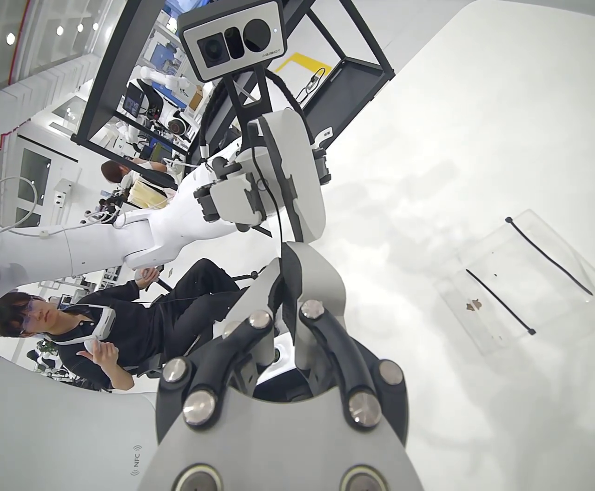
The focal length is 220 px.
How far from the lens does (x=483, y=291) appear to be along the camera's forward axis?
23.0 cm

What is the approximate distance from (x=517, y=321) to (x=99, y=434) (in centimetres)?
53.0

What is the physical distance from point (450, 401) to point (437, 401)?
0.50 inches

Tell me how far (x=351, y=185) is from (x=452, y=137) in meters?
0.171

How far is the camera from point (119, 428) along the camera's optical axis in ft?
0.996

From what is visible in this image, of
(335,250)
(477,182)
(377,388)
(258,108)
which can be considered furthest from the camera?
(335,250)

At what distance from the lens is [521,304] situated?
0.202 m

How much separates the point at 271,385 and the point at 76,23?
572.9 centimetres

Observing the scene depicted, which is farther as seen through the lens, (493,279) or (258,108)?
(493,279)

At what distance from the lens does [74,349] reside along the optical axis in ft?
3.162

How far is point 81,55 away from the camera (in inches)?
141.37

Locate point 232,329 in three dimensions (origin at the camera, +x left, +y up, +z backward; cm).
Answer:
(2.1, -3.3, -8.0)

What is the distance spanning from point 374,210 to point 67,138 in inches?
210.20

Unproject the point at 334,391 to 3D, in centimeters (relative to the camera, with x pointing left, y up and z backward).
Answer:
(-1.2, -4.2, -6.0)

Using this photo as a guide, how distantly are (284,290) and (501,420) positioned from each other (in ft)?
0.846

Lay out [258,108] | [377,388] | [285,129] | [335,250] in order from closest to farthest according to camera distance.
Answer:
[377,388] → [285,129] → [258,108] → [335,250]

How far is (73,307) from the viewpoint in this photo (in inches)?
41.70

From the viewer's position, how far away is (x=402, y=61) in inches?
51.94

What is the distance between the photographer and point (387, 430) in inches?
1.99

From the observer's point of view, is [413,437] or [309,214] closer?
[309,214]

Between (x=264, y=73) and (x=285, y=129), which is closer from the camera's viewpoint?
(x=285, y=129)

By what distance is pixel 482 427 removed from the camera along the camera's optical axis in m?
0.191

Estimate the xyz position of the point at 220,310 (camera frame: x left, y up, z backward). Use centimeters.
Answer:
(34.1, -34.5, -106.6)
